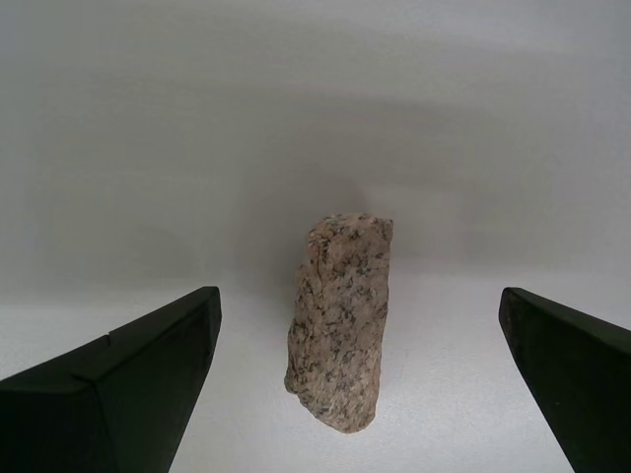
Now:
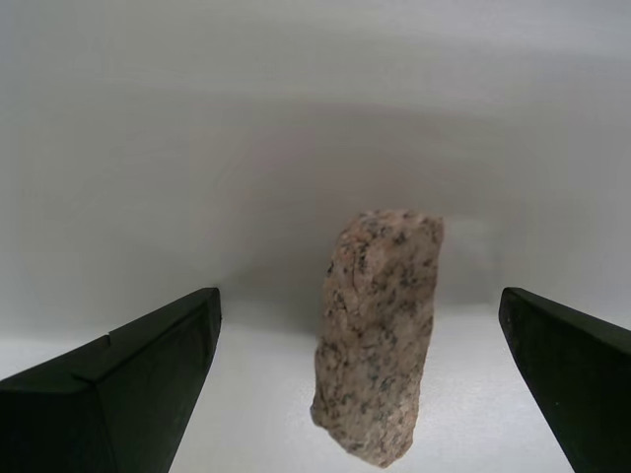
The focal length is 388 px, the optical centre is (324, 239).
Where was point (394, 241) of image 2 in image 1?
[350, 238]
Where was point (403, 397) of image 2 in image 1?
[363, 371]
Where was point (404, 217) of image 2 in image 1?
[359, 219]
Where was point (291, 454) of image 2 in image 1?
[270, 433]
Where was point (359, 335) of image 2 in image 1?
[322, 313]
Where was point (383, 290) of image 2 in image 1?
[341, 276]
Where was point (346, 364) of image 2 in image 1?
[312, 337]
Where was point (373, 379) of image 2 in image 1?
[335, 352]
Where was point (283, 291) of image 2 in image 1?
[262, 286]
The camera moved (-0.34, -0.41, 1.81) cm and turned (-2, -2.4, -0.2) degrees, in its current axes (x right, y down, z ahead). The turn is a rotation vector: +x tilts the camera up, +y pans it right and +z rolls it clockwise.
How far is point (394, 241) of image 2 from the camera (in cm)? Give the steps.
Match in image 1: (350, 238)
Lens distortion: small
With the camera's turn undone = (350, 238) rotated by (2, 2.4, 0.2) degrees = (366, 225)
Parallax in x = 366 - 394 = -28 px
Pixels from centre = 366 - 324 = 42 px
Depth = (focal length * move right - pixels from centre * move ahead) / parallax = (388 * (-0.34) - 42 * 1.81) / (-28) = (-131.92 - 76.02) / (-28) = -207.94 / (-28) = 7.4 cm
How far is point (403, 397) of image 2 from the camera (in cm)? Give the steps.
Match in image 1: (363, 371)
Lens distortion: small
With the camera's turn undone = (363, 371) rotated by (2, 2.4, 0.2) degrees = (379, 357)
Parallax in y = 357 - 397 = -40 px
Pixels from centre = 357 - 239 = 118 px
Depth = (focal length * move down - pixels from centre * move ahead) / parallax = (388 * (-0.41) - 118 * 1.81) / (-40) = (-159.08 - 213.58) / (-40) = -372.66 / (-40) = 9.3 cm
